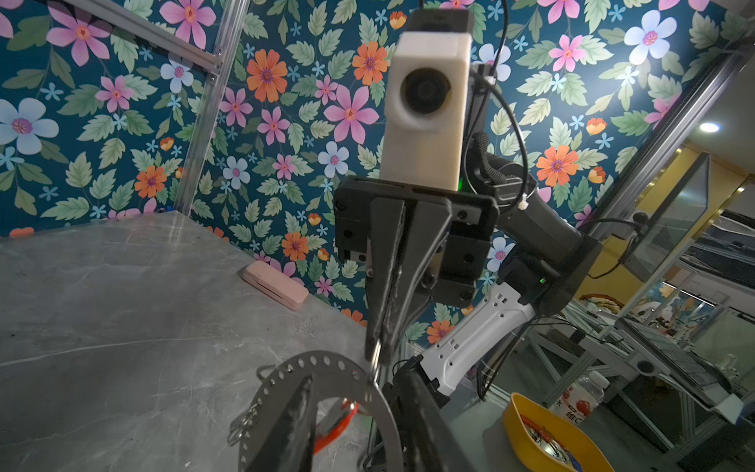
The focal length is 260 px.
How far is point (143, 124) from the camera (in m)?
0.612
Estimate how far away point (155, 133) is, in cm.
64.7
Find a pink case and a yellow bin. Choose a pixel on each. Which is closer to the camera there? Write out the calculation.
Pink case: pixel (263, 277), depth ≈ 65.8 cm
Yellow bin: pixel (528, 453), depth ≈ 56.7 cm
Depths: 56.7 < 65.8
Closer to the camera: yellow bin
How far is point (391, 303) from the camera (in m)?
0.120
